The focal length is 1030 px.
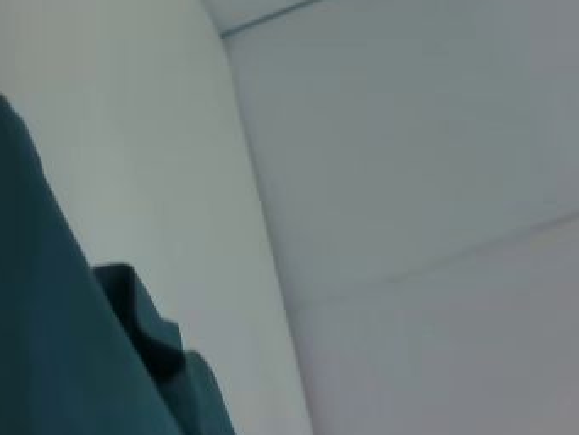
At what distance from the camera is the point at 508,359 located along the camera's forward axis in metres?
0.957

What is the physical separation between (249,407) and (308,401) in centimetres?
26.5

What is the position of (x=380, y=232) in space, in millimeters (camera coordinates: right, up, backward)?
(91, -15, -1057)

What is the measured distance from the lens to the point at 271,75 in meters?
1.189

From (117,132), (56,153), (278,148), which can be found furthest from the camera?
(278,148)

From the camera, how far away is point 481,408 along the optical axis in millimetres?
944

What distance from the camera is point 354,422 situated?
974mm

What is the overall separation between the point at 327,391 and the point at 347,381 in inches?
0.85

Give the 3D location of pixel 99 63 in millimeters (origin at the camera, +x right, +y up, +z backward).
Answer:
(-118, 96, -631)

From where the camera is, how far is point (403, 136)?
1098mm

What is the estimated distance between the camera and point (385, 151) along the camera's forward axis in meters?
1.097

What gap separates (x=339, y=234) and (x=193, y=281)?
1.291 ft

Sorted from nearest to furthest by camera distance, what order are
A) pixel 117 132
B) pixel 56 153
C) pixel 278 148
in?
pixel 56 153 → pixel 117 132 → pixel 278 148

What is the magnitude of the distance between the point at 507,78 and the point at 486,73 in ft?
0.073

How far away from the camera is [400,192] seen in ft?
3.512

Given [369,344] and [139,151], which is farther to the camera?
[369,344]

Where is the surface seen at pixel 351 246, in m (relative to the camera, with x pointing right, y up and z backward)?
(0.062, -0.029, -1.061)

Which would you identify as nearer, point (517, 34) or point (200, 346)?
point (200, 346)

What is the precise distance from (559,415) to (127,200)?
491 millimetres

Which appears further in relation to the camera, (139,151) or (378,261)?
(378,261)

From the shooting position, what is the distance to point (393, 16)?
1166 mm

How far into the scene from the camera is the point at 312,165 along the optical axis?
1121mm

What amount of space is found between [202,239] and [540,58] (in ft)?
1.594
